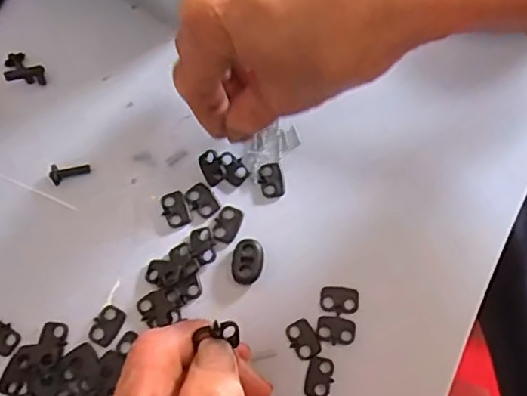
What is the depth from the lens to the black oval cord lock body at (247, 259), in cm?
29.0
